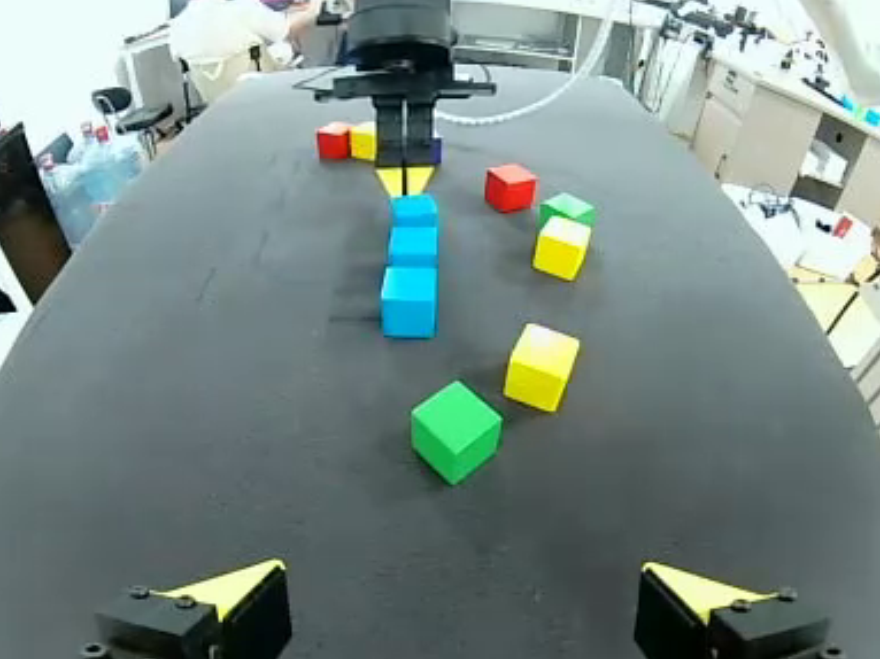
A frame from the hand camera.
Input: Suppose a radar at the camera lens pinged once. Would the echo off the yellow cube at column 543, row 359 arrive after the echo off the red cube at column 508, row 182?
Output: No
Input: First claim: the red cube at column 508, row 182 is nearer the camera than the green cube at column 456, row 428. Second claim: the green cube at column 456, row 428 is nearer the camera than the red cube at column 508, row 182. Which is false, the second claim or the first claim?
Output: The first claim
Input: Suppose the image is rotated 180 degrees. Which of the blue cube at column 410, row 290 or the red cube at column 508, row 182 would end up nearer the top edge?
Output: The blue cube
Input: If a scanner read the photo column by column starting from the left, which would it reach first: the yellow cube at column 543, row 359 or the blue cube at column 410, row 290?
Output: The blue cube
Input: With x set to the yellow cube at column 543, row 359's center column, would img[:, x:] contain the blue cube at column 410, row 290's center?
Output: No
